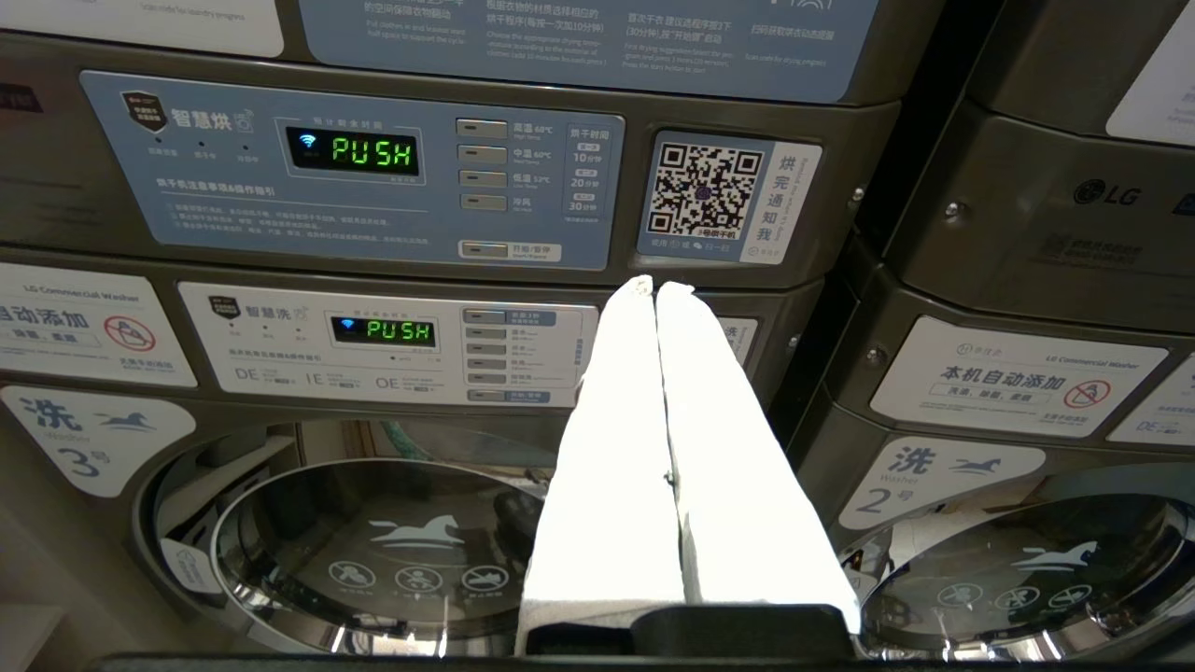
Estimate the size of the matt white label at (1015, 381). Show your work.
Real size ≈ 19.1 cm
Edge pixels: (892, 365), (1125, 396)
Size in pixels = √((1125 − 892)² + (396 − 365)²) = 235 px
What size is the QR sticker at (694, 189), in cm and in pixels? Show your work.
Real size ≈ 6.2 cm
Edge pixels: (654, 185), (752, 197)
Size in pixels = √((752 − 654)² + (197 − 185)²) = 99 px
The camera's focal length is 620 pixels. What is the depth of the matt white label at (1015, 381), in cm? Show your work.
Distance from the camera = focal length × real size ÷ size in pixels = 620 × 19.1 ÷ 235 = 50.4 cm
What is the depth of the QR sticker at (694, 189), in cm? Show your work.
Distance from the camera = focal length × real size ÷ size in pixels = 620 × 6.2 ÷ 99 = 38.8 cm
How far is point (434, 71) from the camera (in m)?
0.314
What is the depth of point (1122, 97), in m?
0.343
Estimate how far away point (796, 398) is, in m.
0.618
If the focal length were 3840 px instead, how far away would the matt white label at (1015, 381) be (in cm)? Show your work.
Distance from the camera = focal length × real size ÷ size in pixels = 3840 × 19.1 ÷ 235 = 312.1 cm
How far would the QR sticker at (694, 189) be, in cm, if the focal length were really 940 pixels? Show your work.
Distance from the camera = focal length × real size ÷ size in pixels = 940 × 6.2 ÷ 99 = 58.9 cm
